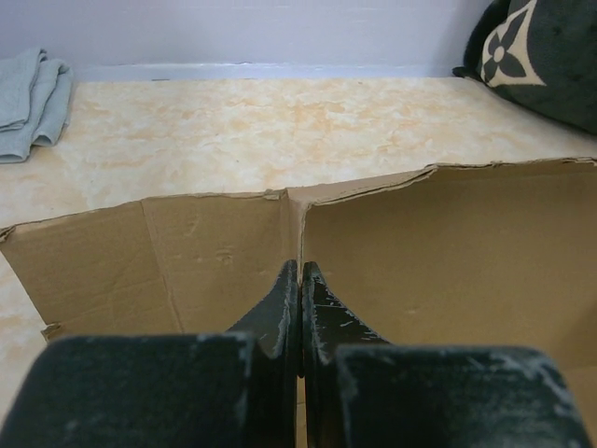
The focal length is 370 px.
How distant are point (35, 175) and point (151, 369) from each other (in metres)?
0.47

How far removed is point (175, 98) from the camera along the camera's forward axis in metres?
0.51

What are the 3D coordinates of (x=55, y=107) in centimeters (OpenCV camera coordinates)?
(-31.1, -14.7, 45.3)

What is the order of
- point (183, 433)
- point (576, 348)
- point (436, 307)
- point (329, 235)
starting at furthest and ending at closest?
point (576, 348), point (436, 307), point (329, 235), point (183, 433)

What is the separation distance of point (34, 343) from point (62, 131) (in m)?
0.29

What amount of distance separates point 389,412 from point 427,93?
1.932ft

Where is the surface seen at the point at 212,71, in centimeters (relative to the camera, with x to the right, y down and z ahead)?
(-14.0, -23.5, 55.7)

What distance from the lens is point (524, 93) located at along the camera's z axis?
19.54 inches

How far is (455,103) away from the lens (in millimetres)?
534

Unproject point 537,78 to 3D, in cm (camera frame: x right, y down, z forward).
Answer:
(30.1, -18.7, 46.3)

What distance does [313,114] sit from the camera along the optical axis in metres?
0.50

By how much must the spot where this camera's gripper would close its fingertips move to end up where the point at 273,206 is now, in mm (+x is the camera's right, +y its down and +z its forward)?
(-15, -28, 24)

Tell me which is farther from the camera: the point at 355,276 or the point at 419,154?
the point at 419,154

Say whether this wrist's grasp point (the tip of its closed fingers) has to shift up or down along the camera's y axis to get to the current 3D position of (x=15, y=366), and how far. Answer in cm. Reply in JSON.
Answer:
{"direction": "down", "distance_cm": 8.9}

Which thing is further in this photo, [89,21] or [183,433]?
[89,21]

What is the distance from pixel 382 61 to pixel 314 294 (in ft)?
1.88

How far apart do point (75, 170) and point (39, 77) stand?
160 mm

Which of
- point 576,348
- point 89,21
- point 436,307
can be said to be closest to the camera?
point 436,307

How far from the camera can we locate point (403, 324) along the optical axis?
0.22 m

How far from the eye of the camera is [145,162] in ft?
1.39

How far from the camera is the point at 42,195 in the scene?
38.5 cm

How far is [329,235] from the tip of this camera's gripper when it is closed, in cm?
4.9

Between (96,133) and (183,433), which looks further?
(96,133)

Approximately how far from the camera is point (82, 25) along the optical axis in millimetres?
505

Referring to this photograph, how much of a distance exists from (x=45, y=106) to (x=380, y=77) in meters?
0.47

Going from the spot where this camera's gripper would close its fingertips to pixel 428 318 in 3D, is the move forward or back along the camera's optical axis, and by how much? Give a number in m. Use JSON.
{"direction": "forward", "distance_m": 0.078}

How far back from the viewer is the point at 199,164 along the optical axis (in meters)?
0.43
